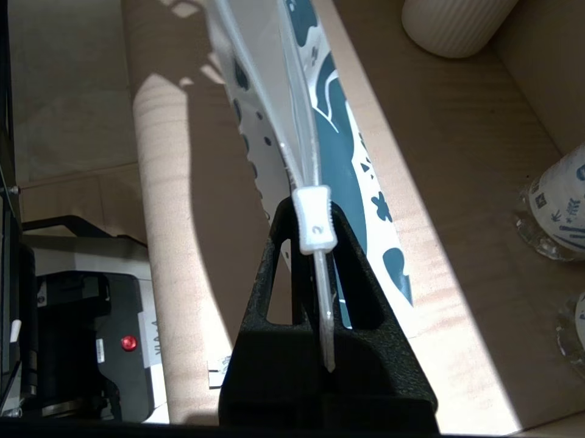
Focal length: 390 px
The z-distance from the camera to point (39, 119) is 1204 millimetres.
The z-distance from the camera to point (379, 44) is 386 millimetres.
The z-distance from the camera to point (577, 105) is 338 millimetres.
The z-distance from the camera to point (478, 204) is 320 millimetres.
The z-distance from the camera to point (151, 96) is 320 millimetres.
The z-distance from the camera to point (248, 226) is 278 millimetres.
